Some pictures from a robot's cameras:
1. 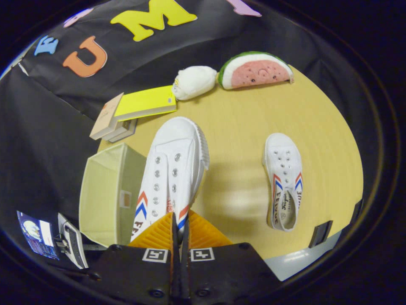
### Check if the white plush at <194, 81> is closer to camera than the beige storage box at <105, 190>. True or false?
False

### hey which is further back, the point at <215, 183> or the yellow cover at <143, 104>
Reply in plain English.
Of the point at <215, 183> and the yellow cover at <143, 104>, the more distant from the viewpoint is the yellow cover at <143, 104>.

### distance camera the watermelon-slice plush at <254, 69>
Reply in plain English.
Along the camera's viewing axis, the watermelon-slice plush at <254, 69> is 31.0 cm out.

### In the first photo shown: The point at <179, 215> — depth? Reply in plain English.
The point at <179, 215> lies at roughly 11.5 cm from the camera.

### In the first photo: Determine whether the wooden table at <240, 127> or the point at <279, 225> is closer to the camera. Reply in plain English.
The wooden table at <240, 127> and the point at <279, 225> differ in depth, and the closer of them is the point at <279, 225>.

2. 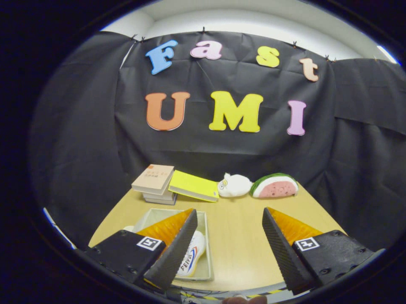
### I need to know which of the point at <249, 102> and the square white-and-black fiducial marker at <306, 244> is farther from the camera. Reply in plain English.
Of the point at <249, 102> and the square white-and-black fiducial marker at <306, 244>, the one farther from the camera is the point at <249, 102>.

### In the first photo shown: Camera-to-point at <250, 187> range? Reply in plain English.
The estimated depth of the point at <250, 187> from the camera is 27.5 cm.

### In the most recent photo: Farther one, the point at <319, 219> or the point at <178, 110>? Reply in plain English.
Between the point at <319, 219> and the point at <178, 110>, the more distant from the lens is the point at <178, 110>.

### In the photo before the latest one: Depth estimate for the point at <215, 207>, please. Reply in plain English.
The point at <215, 207> appears at a camera distance of 28.2 cm.

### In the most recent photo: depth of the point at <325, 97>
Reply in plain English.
The z-distance from the camera to the point at <325, 97> is 55.0 cm.

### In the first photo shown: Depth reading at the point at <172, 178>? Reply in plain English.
The distance between the camera and the point at <172, 178> comes out to 13.9 cm.

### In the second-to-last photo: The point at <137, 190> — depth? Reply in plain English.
Relative to the camera, the point at <137, 190> sits at a depth of 26.6 cm.

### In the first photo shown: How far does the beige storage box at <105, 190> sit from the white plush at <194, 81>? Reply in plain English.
The distance separating the white plush at <194, 81> and the beige storage box at <105, 190> is roughly 51.4 cm.

